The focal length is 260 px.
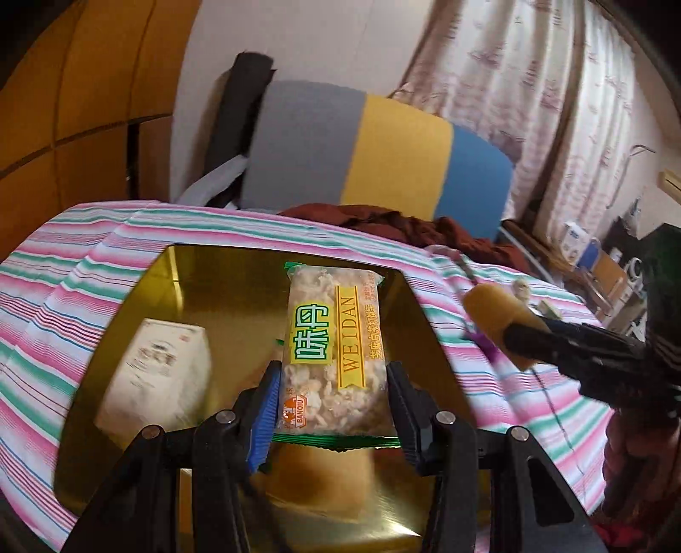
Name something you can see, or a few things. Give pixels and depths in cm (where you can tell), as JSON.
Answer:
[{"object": "clear snack packet", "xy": [334, 336]}, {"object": "white box", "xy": [158, 374], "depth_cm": 12.9}, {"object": "sponge", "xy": [498, 319], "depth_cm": 15.4}, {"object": "gold tin", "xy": [170, 289], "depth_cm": 25.6}]

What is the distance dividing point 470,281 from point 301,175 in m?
0.710

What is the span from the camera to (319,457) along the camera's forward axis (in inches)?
5.18

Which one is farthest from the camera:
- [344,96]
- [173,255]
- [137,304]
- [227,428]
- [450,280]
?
[344,96]

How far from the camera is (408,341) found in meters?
0.260

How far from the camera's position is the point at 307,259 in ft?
0.920

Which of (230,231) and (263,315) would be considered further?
(230,231)

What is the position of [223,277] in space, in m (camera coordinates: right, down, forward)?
(-0.127, -0.022, 0.280)

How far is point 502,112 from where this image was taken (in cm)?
82.0

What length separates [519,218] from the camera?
1198 millimetres

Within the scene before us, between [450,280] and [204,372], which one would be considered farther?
[450,280]

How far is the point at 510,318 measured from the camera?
14.5 centimetres

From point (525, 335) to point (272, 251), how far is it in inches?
9.57

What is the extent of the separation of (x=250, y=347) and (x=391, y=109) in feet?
3.252

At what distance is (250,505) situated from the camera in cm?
12.5

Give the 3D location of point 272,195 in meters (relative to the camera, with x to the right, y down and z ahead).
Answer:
(-0.232, -0.381, 0.909)

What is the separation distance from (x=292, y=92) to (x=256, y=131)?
208 millimetres

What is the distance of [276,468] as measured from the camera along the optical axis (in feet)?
0.392
